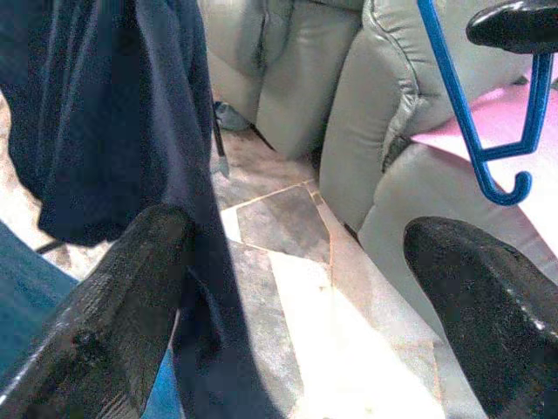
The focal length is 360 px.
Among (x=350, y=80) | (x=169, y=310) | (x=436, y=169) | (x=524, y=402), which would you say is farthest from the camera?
(x=350, y=80)

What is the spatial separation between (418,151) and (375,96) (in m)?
0.13

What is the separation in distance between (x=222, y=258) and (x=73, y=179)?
0.07 m

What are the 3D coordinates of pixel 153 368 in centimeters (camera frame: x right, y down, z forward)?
(-2.7, 3.4, 7.5)

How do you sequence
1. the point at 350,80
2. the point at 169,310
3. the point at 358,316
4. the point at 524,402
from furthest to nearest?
the point at 358,316, the point at 350,80, the point at 169,310, the point at 524,402

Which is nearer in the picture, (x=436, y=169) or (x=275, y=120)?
(x=436, y=169)

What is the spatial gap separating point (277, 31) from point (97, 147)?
0.70 meters

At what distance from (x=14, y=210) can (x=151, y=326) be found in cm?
93.4

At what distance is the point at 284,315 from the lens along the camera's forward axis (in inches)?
31.31

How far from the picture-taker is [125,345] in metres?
0.06

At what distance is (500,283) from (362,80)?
623mm

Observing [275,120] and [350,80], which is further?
[275,120]

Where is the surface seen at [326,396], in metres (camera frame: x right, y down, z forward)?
(0.090, 0.386, 0.727)

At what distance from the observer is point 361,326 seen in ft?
2.68

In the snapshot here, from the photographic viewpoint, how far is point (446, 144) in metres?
0.50

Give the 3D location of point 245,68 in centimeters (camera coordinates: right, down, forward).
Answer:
(-8.9, -33.7, 85.2)

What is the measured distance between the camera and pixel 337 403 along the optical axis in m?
0.72

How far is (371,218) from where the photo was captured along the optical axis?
0.76 metres

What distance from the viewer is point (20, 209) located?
805mm

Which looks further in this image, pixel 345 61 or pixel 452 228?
pixel 345 61

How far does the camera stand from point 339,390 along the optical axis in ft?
2.42

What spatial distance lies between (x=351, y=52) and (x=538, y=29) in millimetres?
477

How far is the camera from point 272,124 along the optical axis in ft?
3.10
